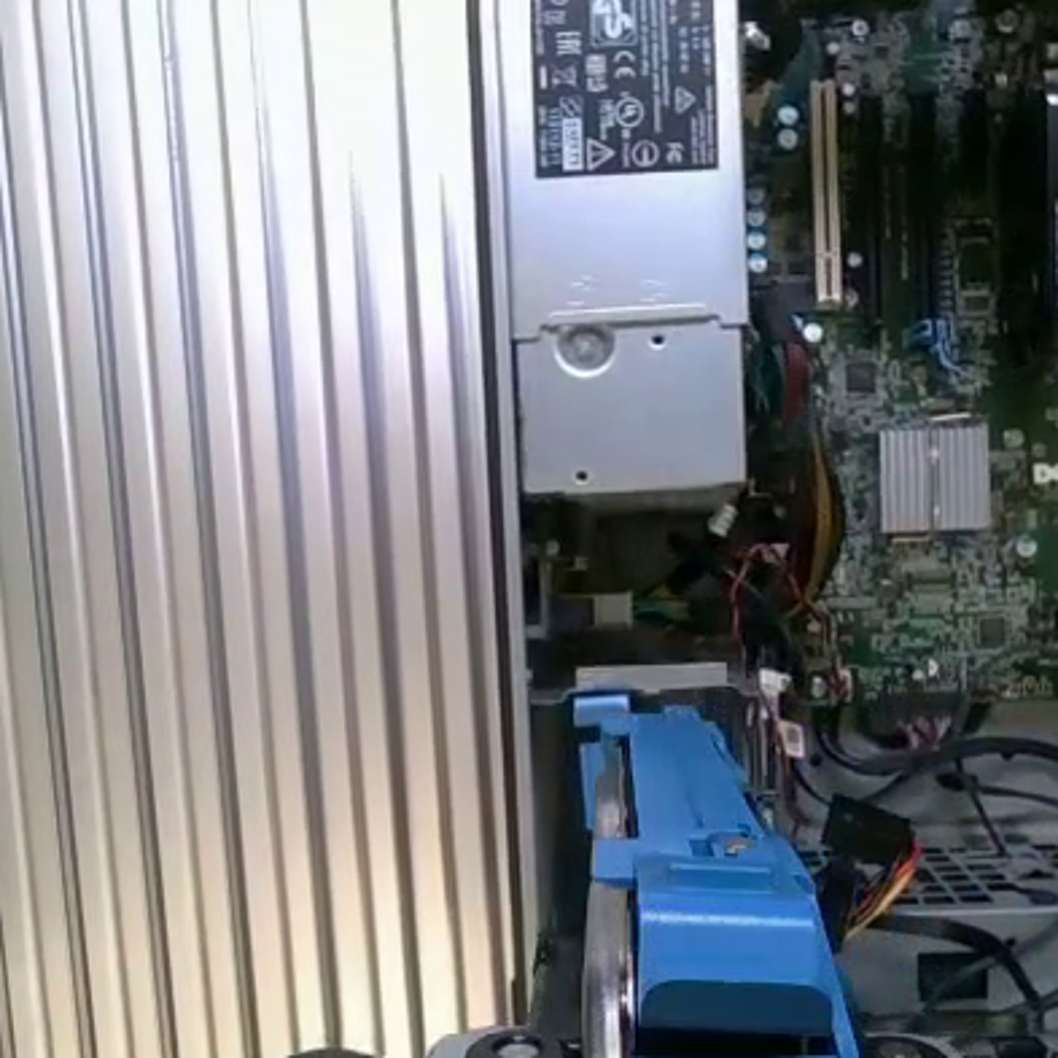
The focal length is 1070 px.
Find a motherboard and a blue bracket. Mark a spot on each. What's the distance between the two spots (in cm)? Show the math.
Motherboard: at (992, 297), depth ≈ 43.0 cm
Blue bracket: at (747, 1048), depth ≈ 10.6 cm
Gap across the image ≈ 23.7 cm
Depth gap = 43.0 − 10.6 = 32.4 cm
Distance = √(gap across the image² + depth gap²) = √(23.7² + 32.4²) = 40.1 cm
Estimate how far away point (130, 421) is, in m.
0.479
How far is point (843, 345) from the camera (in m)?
0.437
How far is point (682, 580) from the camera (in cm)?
40.5
